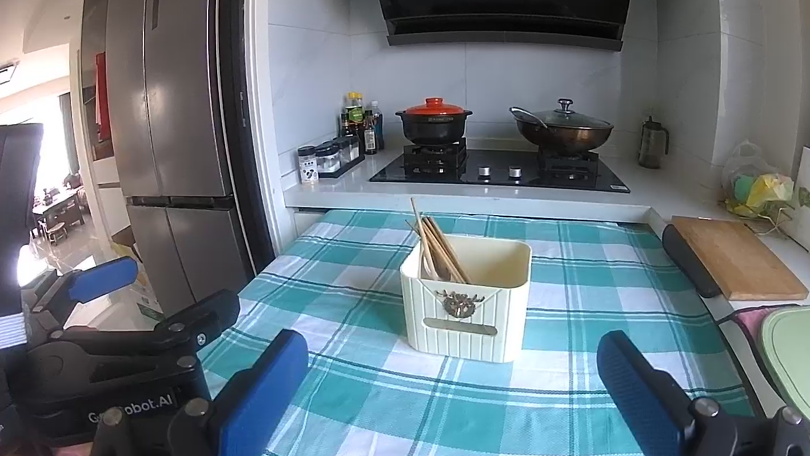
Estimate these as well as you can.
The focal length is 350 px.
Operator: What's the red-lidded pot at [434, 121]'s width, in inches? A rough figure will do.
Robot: 8 in
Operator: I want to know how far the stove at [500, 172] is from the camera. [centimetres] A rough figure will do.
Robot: 105 cm
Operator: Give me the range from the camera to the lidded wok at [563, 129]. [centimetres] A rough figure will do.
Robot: 94 cm
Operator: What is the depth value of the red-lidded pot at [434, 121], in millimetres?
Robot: 1054 mm
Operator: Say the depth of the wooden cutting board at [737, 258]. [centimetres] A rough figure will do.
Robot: 50 cm
